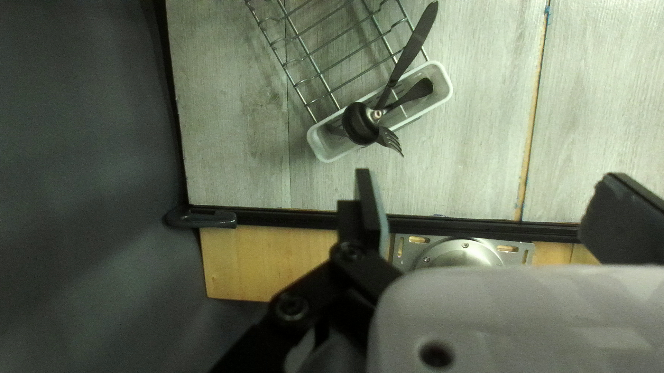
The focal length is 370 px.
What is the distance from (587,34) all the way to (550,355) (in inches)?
19.37

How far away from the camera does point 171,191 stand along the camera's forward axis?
0.542m

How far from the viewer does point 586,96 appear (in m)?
0.447

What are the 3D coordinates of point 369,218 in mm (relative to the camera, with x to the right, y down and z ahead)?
(12, 10, 114)

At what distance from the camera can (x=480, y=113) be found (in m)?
0.469

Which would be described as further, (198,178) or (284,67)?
(198,178)

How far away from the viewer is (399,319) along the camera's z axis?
2.83 inches

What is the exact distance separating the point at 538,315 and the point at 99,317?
446 millimetres

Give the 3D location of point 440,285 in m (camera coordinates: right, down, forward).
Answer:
(0.023, 0.021, 0.077)

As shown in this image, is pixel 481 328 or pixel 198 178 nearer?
pixel 481 328

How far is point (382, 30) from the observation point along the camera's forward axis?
454 mm

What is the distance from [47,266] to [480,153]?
1.612 ft

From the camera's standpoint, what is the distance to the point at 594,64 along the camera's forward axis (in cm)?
43.6

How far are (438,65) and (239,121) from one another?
27.4cm

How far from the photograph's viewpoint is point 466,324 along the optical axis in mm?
70

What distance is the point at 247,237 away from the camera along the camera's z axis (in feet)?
1.856

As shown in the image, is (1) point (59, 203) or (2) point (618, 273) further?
(1) point (59, 203)

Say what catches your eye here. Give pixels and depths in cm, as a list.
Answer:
- white holder [323,146]: 42.6 cm
- metal base plate [408,251]: 53.3 cm
- black spoon [360,124]: 34.7 cm
